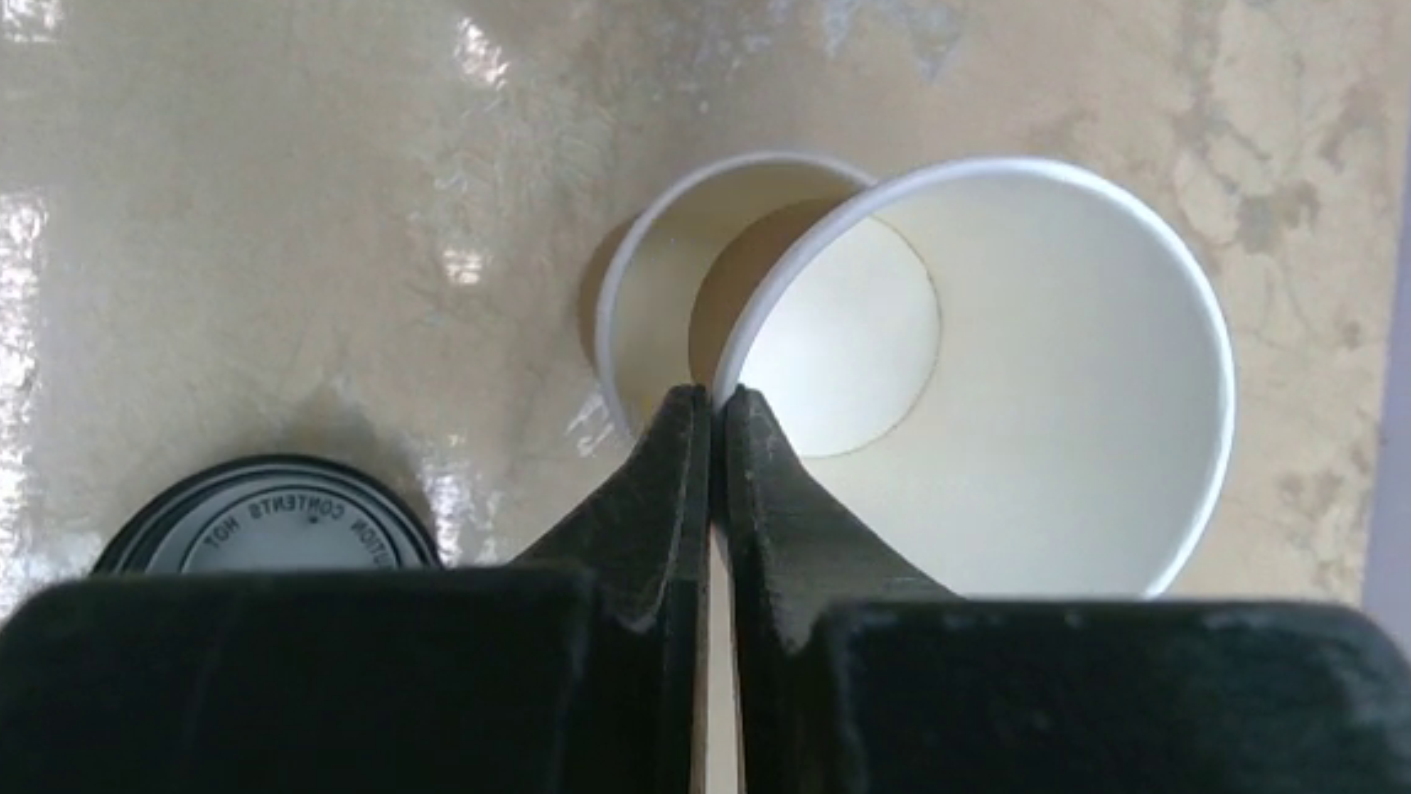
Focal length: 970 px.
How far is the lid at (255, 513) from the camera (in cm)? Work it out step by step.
Real size ≈ 6.8 cm
Endpoints: (138, 513), (411, 513)
Size in pixels = 411 − 138 = 273 px
Distance = focal length × real size / size in pixels = 970 × 6.8 / 273 = 24.2 cm
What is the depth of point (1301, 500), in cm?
41.5
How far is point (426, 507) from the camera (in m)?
0.290
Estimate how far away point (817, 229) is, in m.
0.140
